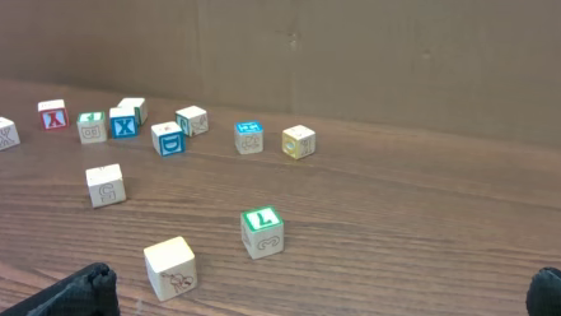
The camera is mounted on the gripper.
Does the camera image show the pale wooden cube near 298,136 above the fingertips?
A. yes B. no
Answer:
A
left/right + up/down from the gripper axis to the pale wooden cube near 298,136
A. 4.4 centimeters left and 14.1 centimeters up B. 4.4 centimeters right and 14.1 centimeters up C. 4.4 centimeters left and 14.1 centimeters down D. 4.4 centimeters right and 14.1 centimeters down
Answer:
C
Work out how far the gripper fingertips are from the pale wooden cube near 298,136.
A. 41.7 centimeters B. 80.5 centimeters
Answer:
A
